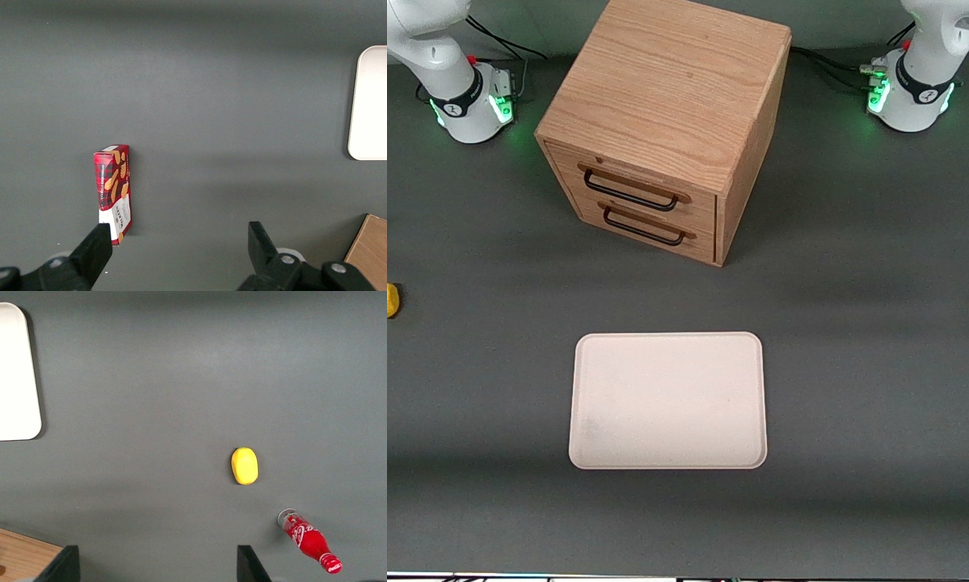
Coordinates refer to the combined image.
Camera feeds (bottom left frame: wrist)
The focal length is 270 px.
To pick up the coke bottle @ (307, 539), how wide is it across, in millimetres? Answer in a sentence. The span of the coke bottle @ (307, 539) from edge to edge is 49 millimetres.
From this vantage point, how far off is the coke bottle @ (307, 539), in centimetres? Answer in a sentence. The coke bottle @ (307, 539) has a depth from the camera of 49.0 centimetres.
